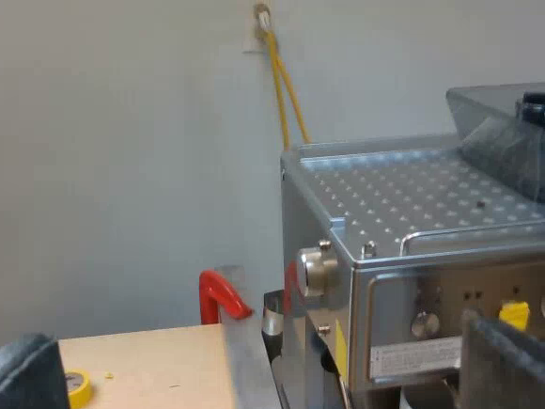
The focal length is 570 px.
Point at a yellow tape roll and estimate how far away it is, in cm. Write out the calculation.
Pixel: (78, 389)
Opposite edges: (78, 370), (82, 407)
Span in the image = √((82 − 78)² + (407 − 370)²) = 37 px
True span ≈ 4.9 cm
Depth = focal length × true span / span in the image = 570 × 4.9 / 37 = 75.5 cm
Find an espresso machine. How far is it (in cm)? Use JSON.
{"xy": [413, 235], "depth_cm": 35.5}
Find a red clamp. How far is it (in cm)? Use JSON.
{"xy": [222, 296], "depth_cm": 81.1}
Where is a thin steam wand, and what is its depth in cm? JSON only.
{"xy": [345, 405], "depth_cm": 53.1}
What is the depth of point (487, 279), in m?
0.36
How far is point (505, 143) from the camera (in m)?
0.45
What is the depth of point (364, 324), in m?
0.36
